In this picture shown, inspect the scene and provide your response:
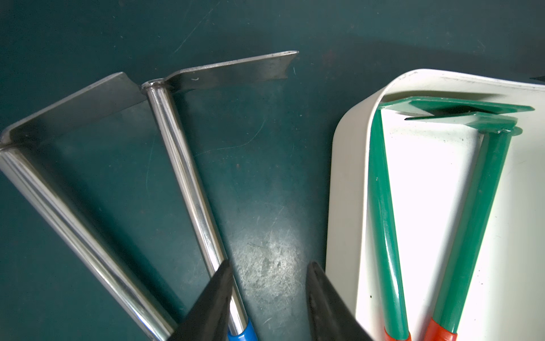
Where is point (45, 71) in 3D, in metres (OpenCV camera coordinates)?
(-0.210, -0.082, 0.178)

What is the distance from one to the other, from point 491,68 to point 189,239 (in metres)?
0.413

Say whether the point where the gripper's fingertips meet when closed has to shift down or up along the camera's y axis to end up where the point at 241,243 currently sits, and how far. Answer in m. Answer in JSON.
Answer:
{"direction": "down", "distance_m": 0.029}

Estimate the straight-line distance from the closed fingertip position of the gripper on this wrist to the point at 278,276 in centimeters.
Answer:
13.6

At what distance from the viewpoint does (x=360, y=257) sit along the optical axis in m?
0.143

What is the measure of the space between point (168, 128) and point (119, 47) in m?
0.096

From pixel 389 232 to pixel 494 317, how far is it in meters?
0.227

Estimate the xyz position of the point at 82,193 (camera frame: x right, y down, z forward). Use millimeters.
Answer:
(-182, 26, 186)

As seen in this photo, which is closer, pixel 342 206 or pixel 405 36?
pixel 342 206

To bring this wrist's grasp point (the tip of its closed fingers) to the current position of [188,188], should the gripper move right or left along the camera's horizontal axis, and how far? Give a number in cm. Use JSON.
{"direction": "left", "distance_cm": 7.5}

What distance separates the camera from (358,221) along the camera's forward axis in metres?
0.147

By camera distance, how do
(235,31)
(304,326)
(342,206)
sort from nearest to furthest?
1. (342,206)
2. (235,31)
3. (304,326)

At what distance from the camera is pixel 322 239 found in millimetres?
220

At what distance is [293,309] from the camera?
218 mm

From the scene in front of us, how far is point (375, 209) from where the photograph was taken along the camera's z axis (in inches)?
7.54

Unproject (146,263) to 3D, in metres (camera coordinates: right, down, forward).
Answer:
(-0.126, 0.094, 0.196)

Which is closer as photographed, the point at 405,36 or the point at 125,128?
the point at 125,128

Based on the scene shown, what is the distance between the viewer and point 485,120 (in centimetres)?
19.2

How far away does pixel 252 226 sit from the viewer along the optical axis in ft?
0.685

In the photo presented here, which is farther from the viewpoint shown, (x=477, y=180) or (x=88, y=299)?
(x=477, y=180)

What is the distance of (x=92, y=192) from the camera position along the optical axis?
0.187 metres

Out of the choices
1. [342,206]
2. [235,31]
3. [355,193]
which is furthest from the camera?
[235,31]

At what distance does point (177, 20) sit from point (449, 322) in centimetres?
42.4

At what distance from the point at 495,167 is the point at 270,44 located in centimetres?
28.6

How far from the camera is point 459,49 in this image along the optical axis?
0.234 meters

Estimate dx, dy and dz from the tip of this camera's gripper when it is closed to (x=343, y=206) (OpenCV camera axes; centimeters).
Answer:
(6.7, -1.6, 7.8)

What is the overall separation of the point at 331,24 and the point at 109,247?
0.309 metres
